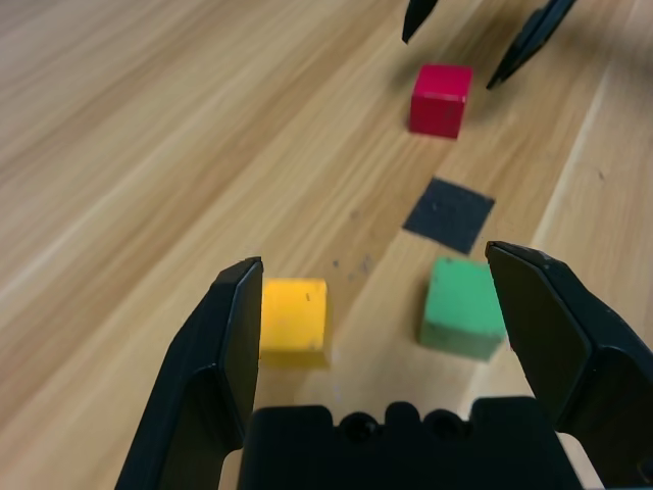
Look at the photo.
Between pixel (506, 196) and the small matte yellow cube at (294, 315), the nearer to the camera turns out to be the small matte yellow cube at (294, 315).
The nearer to the camera, of pixel (136, 424) and pixel (95, 124), is pixel (136, 424).
Relative to the camera, pixel (249, 336) sits at a depth of 4.1 inches.
Pixel (95, 124) and the small matte yellow cube at (294, 315) are 12.2 inches apart.
